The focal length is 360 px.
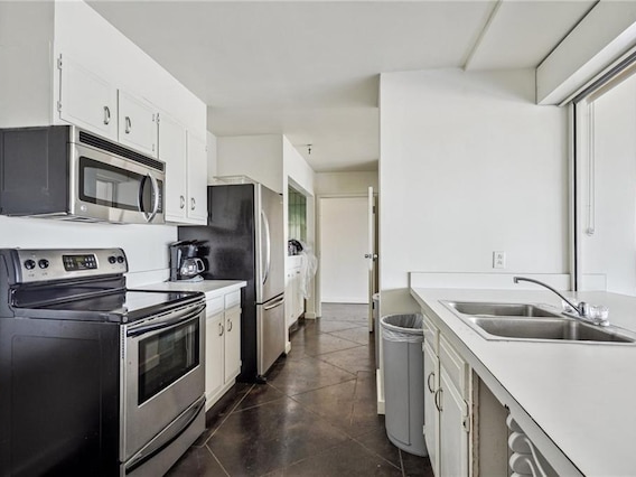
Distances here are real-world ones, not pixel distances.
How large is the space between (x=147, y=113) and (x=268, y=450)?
2.21m

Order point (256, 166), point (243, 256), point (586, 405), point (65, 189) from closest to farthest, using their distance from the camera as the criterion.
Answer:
point (586, 405) → point (65, 189) → point (243, 256) → point (256, 166)

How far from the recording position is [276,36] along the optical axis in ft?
6.98

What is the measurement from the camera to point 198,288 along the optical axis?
2555 millimetres

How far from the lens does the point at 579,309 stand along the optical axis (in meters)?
1.50

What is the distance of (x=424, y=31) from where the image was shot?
2.07m

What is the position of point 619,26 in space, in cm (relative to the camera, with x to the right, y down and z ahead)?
(138, -97, 165)

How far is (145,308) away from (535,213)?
249 cm

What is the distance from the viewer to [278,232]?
12.0 ft

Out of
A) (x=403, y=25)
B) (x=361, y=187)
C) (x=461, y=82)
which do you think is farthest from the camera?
(x=361, y=187)

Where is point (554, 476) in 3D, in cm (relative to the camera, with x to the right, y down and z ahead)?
(47, 47, 71)

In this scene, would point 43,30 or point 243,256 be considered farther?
point 243,256

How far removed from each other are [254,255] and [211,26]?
1729 mm

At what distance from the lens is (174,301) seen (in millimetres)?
1905

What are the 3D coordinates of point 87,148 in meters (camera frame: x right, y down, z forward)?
(-1.07, -0.42, 1.64)

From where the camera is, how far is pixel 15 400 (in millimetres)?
1587

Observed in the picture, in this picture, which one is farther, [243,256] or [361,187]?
[361,187]

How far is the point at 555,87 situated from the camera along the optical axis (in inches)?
86.4

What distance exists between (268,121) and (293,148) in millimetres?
1007

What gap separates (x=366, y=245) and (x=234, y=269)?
14.3 ft

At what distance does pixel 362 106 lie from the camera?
10.9 feet

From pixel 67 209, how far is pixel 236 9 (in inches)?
51.7

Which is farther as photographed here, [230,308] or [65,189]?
[230,308]
